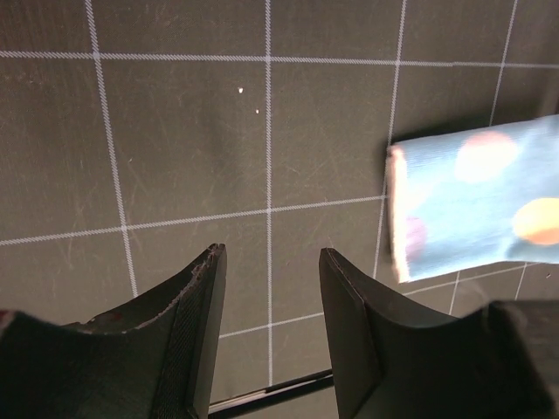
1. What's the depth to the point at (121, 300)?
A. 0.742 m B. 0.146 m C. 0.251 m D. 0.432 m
C. 0.251 m
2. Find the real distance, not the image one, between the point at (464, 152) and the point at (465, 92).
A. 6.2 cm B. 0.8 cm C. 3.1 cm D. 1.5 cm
A. 6.2 cm
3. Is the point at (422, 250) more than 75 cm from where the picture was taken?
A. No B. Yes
A. No
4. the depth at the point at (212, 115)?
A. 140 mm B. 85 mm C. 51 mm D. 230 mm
D. 230 mm
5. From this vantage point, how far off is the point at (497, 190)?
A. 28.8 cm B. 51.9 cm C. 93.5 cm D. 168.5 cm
A. 28.8 cm
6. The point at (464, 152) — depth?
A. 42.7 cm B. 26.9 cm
B. 26.9 cm
